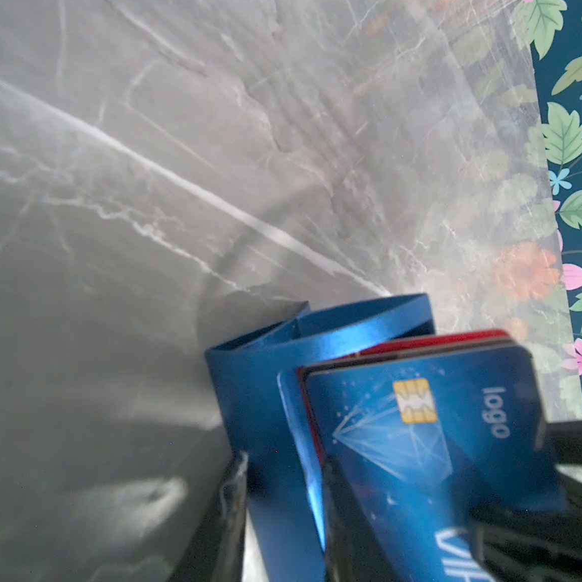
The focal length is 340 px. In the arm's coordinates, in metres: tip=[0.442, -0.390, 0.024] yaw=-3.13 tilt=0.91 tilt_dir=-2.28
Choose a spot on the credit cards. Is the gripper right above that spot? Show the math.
Credit cards: pixel (421, 422)
Where the gripper would land: (289, 471)
Gap right in the image ~ 0.006 m
Gap up in the image ~ 0.017 m
Image right, in the arm's axes = (cos(yaw), sin(yaw)) = (cos(-3.13), sin(-3.13)) = (-1.000, -0.012)
Image up, in the arm's axes = (-sin(yaw), cos(yaw)) = (0.012, -1.000)
Move = gap right * image right + gap up * image up = 0.006 * (-1.000, -0.012) + 0.017 * (0.012, -1.000) = (-0.006, -0.017) m
New position = tip + move = (0.442, -0.390) + (-0.006, -0.017) = (0.436, -0.407) m
Length of the move = sqrt((-0.006)**2 + (-0.017)**2) = 0.018 m
Lined up (within 0.02 m)? 0.018 < 0.02, so yes
